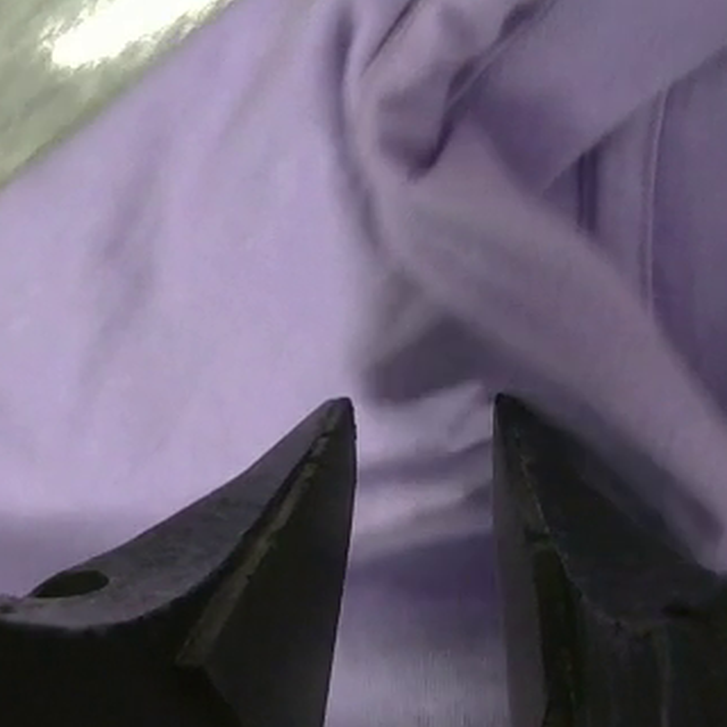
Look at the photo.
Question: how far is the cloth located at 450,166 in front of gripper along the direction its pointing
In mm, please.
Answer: Approx. 15 mm

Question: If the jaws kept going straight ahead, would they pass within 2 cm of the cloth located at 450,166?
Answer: No

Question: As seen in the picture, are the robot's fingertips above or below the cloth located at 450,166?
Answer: Below

